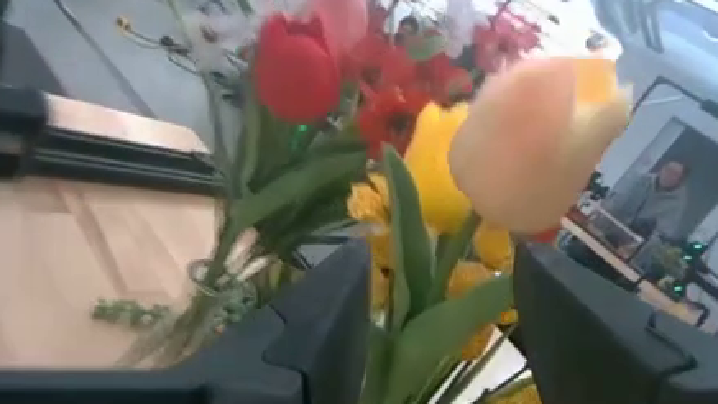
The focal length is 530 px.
What distance separates point (36, 380) from the camera?
=> Around 3.7 centimeters.
How far from point (687, 214) is point (36, 380)?
=> Around 387.5 centimeters.
Estimate the real-world distance between point (51, 137) and point (646, 339).
=> Around 64.3 centimeters.
Camera distance of point (646, 339)?
=> Around 6.4 centimeters.
What is the true 3D distance from point (28, 204) to point (304, 301)?
=> Around 52.6 centimeters.
Estimate the distance between the camera and point (28, 204).
=> Around 51.0 centimeters.
I need to know: is point (125, 219) nearer the camera than point (304, 301) is?
=> No.
